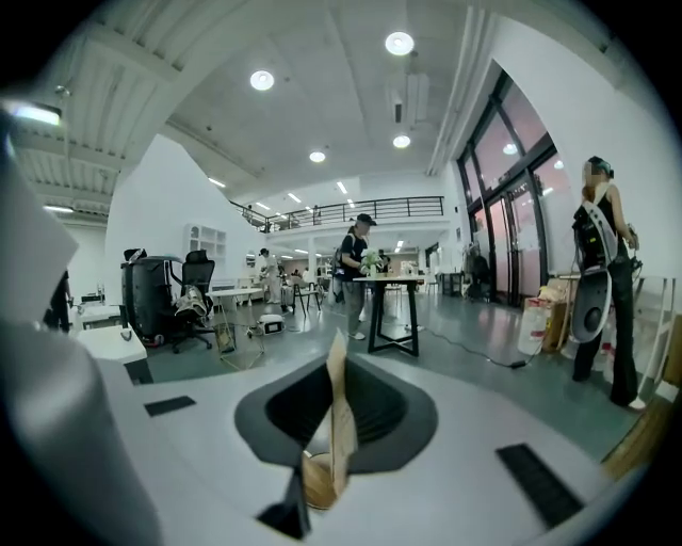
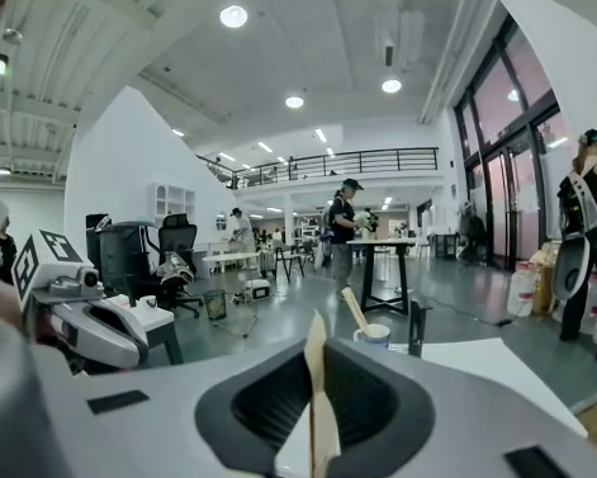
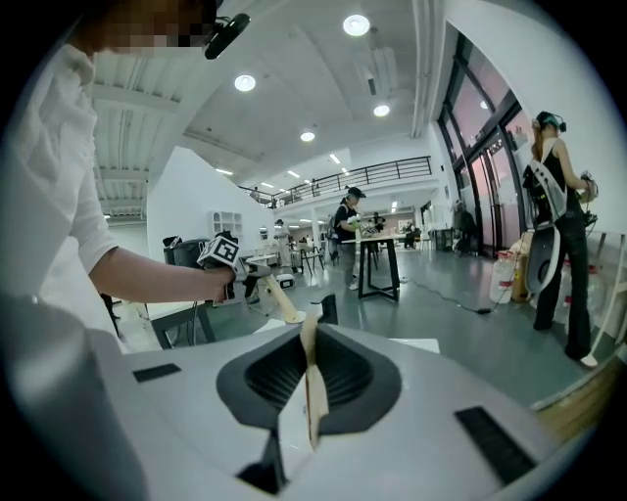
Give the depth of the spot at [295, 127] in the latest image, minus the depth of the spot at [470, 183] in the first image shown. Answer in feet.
4.7 feet
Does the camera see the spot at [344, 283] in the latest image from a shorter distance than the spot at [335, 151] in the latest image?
yes
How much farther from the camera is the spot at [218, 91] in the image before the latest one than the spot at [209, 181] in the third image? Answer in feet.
7.4 feet
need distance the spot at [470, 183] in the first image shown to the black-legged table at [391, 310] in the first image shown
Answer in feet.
approx. 14.6 feet
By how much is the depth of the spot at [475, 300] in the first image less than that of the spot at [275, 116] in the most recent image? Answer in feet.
2.9 feet
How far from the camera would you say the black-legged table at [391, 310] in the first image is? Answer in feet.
approx. 10.4 feet
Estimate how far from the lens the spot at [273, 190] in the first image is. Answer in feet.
approx. 22.5 feet
